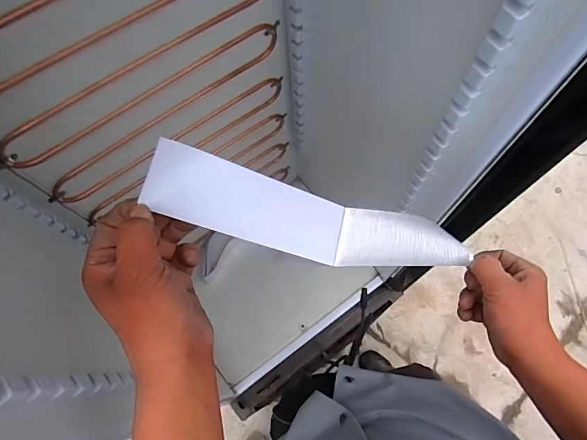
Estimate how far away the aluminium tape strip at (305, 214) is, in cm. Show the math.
Endpoints: (150, 166), (470, 264)
Real size ≈ 31.7 cm
Size in pixels = √((470 − 150)² + (264 − 166)²) = 335 px
Focal length ≈ 410 px
Depth = focal length × real size ÷ size in pixels = 410 × 31.7 ÷ 335 = 38.8 cm
